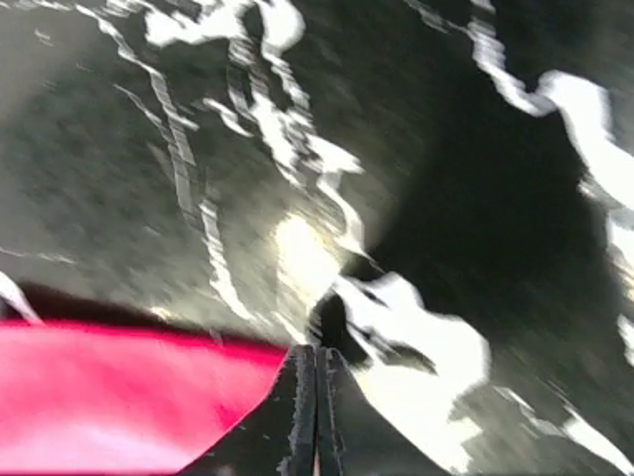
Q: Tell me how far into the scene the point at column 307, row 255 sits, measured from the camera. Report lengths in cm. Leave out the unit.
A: 14.5
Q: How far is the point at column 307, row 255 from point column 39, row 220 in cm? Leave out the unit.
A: 6.9
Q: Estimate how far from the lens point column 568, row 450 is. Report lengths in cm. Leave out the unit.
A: 14.5
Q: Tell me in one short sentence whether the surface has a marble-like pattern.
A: Yes, the surface has a marble-like pattern.
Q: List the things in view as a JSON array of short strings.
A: ["dark surface with white veins", "pinkish-red object", "dark gripper fingers", "bright reflection"]
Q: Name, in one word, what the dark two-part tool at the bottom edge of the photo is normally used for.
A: Gripping
